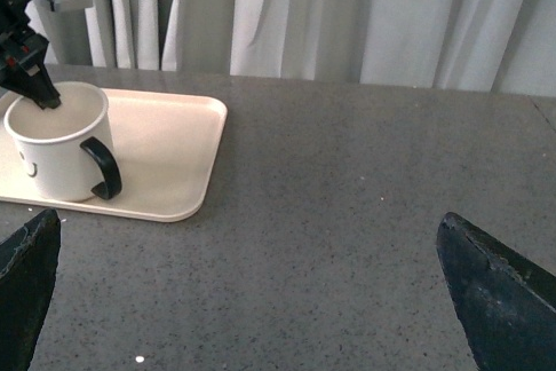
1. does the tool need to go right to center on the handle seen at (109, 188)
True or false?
false
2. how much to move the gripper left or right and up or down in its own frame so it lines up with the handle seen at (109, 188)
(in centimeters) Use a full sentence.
Aligning the claw with the handle seen at (109, 188) in gripper coordinates takes 10.5 cm left and 19.8 cm down.
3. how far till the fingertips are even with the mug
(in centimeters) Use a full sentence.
Measured along the approach axis, the fingertips are short of the mug by 26.1 cm.
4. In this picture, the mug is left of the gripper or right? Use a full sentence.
Relative to the end effector, the mug falls on the left.
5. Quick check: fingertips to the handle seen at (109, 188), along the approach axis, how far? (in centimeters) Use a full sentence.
Along the gripper's pointing direction, the handle seen at (109, 188) lies ahead of the fingertips by 26.4 cm.
